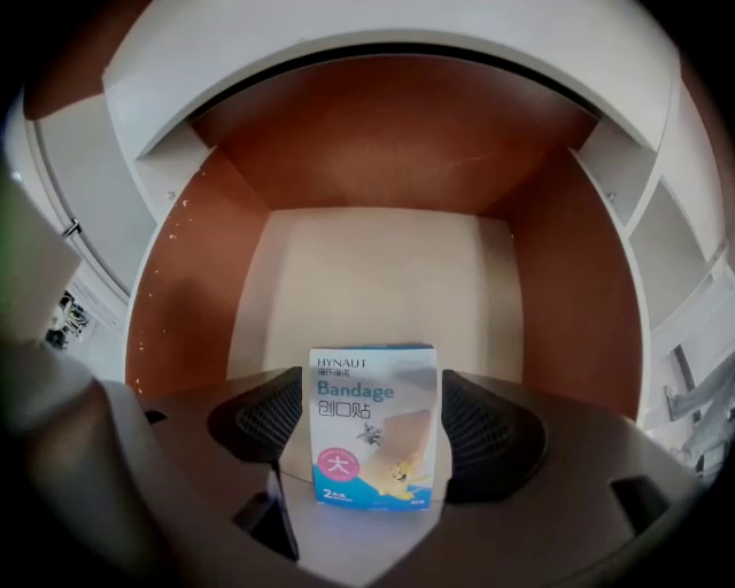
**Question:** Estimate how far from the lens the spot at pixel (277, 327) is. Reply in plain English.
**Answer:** The camera is separated from the spot at pixel (277, 327) by 0.15 m.

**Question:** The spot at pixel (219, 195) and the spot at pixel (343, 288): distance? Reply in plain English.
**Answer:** The real-world distance between the spot at pixel (219, 195) and the spot at pixel (343, 288) is approximately 0.15 m.

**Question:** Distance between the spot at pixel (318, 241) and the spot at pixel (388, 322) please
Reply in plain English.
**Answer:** The actual distance between the spot at pixel (318, 241) and the spot at pixel (388, 322) is close to 0.11 m.

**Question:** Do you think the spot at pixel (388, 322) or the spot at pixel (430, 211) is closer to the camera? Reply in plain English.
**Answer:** Between the spot at pixel (388, 322) and the spot at pixel (430, 211), the one that comes first in depth is the spot at pixel (388, 322).

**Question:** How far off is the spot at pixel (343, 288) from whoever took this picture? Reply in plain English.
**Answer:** The estimated depth of the spot at pixel (343, 288) from the camera is 0.16 m.

